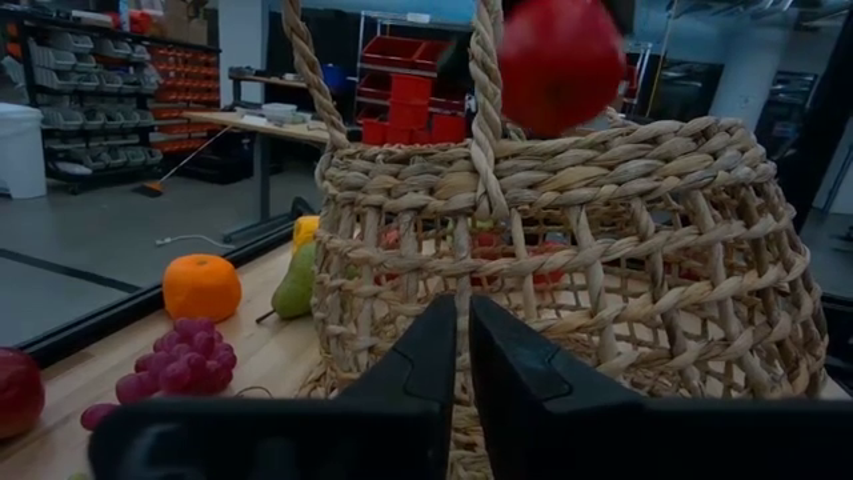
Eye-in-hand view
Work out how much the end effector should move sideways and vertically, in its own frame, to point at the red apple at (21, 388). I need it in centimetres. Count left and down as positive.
(+28.0, +13.1)
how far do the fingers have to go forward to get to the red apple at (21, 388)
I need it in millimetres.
135
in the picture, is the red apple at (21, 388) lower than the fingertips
yes
